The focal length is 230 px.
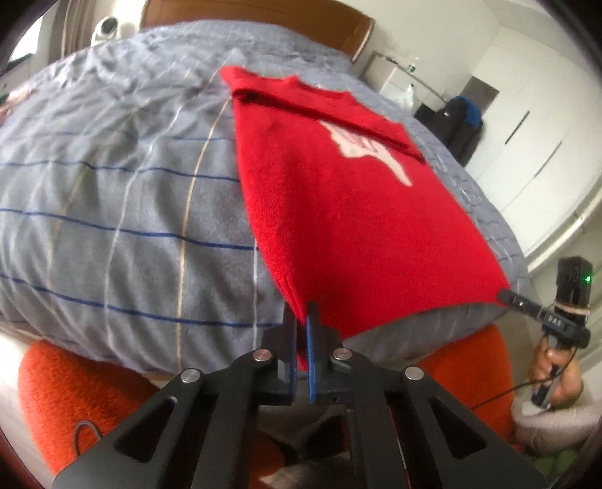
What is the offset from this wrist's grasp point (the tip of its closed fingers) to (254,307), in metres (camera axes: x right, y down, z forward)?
(-0.027, 0.001, 0.007)

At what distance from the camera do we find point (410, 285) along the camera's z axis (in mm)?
172

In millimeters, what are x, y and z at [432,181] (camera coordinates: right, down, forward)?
(215, -107, 317)

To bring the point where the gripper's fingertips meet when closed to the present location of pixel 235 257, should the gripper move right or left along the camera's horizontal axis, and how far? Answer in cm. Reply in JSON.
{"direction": "left", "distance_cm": 3.9}

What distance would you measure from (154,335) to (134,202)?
8.8 cm

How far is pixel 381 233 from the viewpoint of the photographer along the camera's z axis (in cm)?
18.9

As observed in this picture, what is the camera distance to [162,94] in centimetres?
21.1

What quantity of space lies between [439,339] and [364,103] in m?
0.603

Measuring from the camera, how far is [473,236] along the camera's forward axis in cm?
25.1

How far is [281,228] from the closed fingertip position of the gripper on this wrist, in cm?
4.9

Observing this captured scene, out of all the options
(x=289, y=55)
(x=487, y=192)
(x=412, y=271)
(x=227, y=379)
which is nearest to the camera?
(x=227, y=379)

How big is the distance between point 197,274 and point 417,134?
67.5cm

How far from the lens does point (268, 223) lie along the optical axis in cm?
14.0

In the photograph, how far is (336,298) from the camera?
0.474 feet

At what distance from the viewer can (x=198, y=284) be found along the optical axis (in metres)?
0.127

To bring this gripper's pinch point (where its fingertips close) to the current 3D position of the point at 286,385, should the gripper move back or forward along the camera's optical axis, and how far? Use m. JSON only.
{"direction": "back", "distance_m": 0.063}

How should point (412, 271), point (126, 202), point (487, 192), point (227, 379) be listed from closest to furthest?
point (227, 379) → point (126, 202) → point (412, 271) → point (487, 192)

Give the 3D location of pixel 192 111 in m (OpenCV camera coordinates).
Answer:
(-0.113, -0.146, 0.199)

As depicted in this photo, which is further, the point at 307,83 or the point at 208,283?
the point at 307,83

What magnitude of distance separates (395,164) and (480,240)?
0.163 metres

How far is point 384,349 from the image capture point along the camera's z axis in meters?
0.183

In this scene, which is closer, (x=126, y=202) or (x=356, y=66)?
(x=126, y=202)

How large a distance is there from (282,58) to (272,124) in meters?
0.854

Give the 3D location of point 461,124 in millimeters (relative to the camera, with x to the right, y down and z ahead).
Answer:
(1422, -1083, 1436)

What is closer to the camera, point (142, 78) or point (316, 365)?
point (316, 365)

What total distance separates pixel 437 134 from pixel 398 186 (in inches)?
74.05

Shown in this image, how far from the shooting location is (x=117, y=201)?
12.1cm
